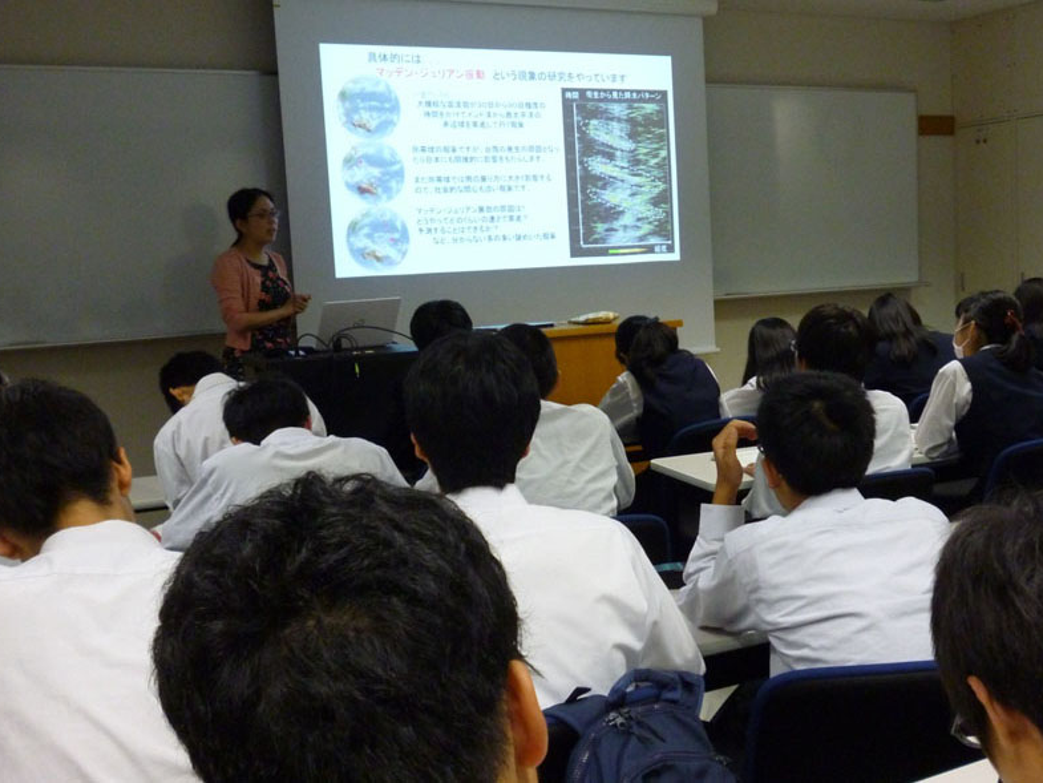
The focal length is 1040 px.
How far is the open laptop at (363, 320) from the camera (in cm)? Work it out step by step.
Edge pixels: (317, 326), (398, 322)
Real size ≈ 37.9 cm
Size in the image = √((398 − 317)² + (326 − 322)²) = 81 px
Distance = focal length × real size / size in the image = 1040 × 37.9 / 81 = 486.6 cm
